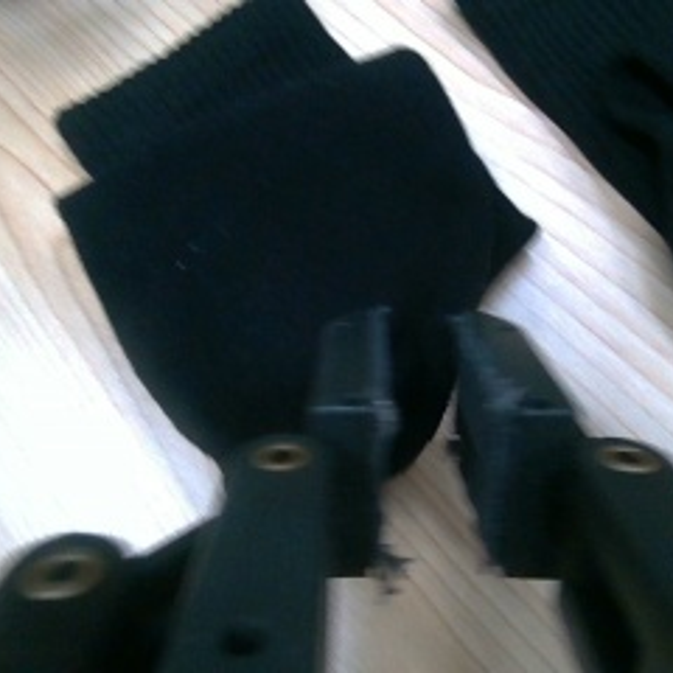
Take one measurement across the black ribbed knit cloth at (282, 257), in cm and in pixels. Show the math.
Real size ≈ 7.2 cm
Endpoints: (131, 359), (464, 136)
Apparent size = √((464 - 131)² + (359 - 136)²) = 401 px
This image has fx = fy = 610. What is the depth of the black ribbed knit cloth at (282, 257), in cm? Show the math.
Depth = focal length · real size / apparent size = 610 · 7.2 / 401 = 11.0 cm
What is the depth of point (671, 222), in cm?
13.2
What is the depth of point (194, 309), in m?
0.102
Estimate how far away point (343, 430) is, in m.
0.073
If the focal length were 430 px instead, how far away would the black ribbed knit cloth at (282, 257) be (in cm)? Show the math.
Depth = focal length · real size / apparent size = 430 · 7.2 / 401 = 7.7 cm
